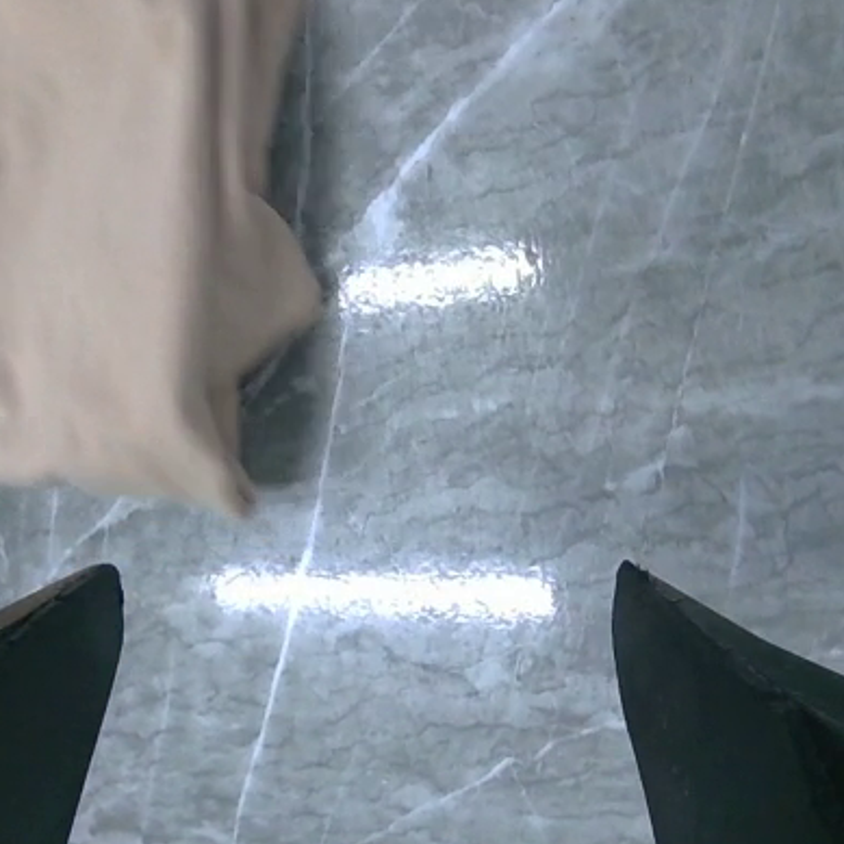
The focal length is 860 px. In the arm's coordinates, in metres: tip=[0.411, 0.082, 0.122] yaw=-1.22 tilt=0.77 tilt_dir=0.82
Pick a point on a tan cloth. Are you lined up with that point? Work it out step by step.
Tan cloth: at (7, 259)
Going straight down, the gripper lands at: (529, 475)
Error right in the image ≈ -0.156 m
Error up in the image ≈ 0.063 m
Image right, in the arm's axes = (cos(yaw), sin(yaw)) = (cos(-1.22), sin(-1.22)) = (0.344, -0.939)
Image up, in the arm's axes = (-sin(yaw), cos(yaw)) = (0.939, 0.344)
Move = error right * image right + error up * image up = -0.156 * (0.344, -0.939) + 0.063 * (0.939, 0.344) = (0.005, 0.168) m
Goal = tip + move = (0.411, 0.082) + (0.005, 0.168) = (0.416, 0.250) m
Distance to move = sqrt(0.005^2 + 0.168^2) = 0.168 m
Lined up (within 0.02 m)? 0.168 >= 0.02, so no
